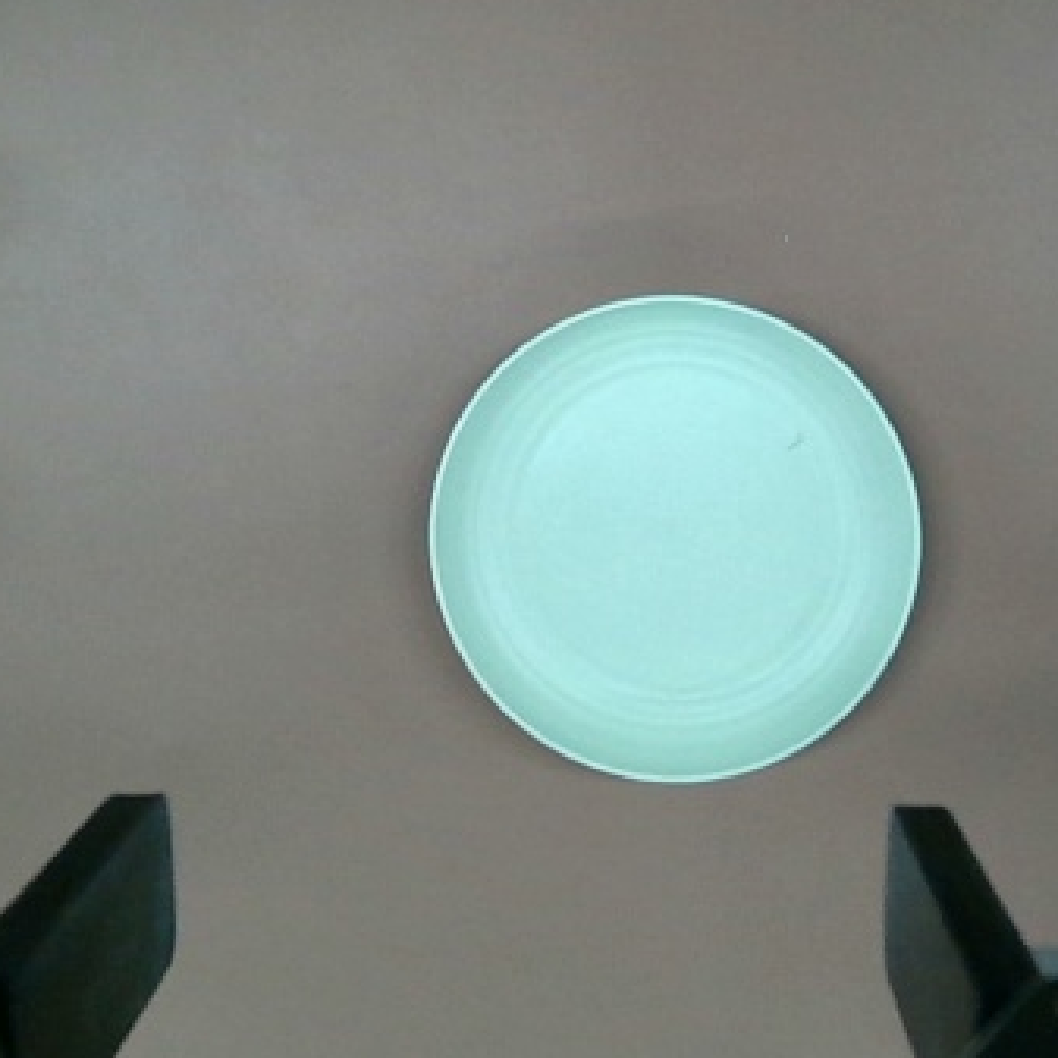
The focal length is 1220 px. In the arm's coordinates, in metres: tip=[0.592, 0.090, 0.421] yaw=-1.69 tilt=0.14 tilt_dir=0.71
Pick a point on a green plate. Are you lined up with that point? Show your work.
Green plate: pixel (679, 503)
Spot straight below the gripper: (681, 492)
Error right in the picture ≈ -0.001 m
Error up in the picture ≈ -0.005 m
Picture right, in the arm's axes = (cos(yaw), sin(yaw)) = (cos(-1.69), sin(-1.69)) = (-0.119, -0.993)
Picture up, in the arm's axes = (-sin(yaw), cos(yaw)) = (0.993, -0.119)
Move = error right * picture right + error up * picture up = -0.001 * (-0.119, -0.993) + (-0.005) * (0.993, -0.119) = (-0.005, 0.002) m
Target = tip + move = (0.592, 0.090) + (-0.005, 0.002) = (0.587, 0.092) m
Distance to move = sqrt((-0.005)^2 + 0.002^2) = 0.005 m
Lined up (within 0.02 m)? 0.005 < 0.02, so yes
